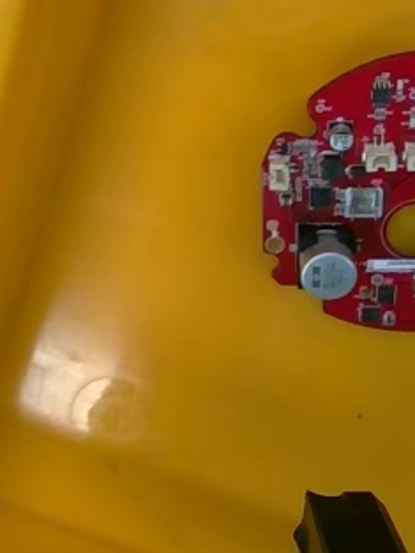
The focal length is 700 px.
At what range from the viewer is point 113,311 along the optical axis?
239 millimetres

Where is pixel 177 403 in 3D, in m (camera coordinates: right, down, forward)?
(-0.011, 0.044, 0.252)

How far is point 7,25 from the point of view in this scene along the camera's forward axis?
14.2cm

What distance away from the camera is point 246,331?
0.239m

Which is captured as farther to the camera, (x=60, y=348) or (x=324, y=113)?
(x=60, y=348)

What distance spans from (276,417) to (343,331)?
40mm

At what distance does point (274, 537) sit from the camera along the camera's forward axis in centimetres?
27.2

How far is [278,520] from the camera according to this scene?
26.9cm

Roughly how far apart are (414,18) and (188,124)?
0.235 ft

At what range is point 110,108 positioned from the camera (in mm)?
210

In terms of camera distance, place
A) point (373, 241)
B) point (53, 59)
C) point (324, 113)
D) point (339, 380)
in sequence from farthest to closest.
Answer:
point (339, 380), point (373, 241), point (324, 113), point (53, 59)

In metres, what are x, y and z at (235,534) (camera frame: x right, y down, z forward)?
(0.010, 0.095, 0.273)

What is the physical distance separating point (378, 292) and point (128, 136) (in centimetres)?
9.3

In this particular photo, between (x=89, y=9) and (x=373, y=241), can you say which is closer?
(x=89, y=9)

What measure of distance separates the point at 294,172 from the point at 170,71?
0.157 ft

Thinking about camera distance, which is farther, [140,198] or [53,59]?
[140,198]

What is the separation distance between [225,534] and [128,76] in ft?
0.566

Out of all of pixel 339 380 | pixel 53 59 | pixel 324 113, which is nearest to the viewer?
pixel 53 59

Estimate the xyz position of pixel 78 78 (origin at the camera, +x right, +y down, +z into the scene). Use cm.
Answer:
(-3.8, -5.9, 20.0)

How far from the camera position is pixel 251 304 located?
9.23 inches

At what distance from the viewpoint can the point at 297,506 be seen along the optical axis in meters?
0.266

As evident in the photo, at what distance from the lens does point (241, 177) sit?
8.52 inches

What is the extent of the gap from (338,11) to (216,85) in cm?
4.1
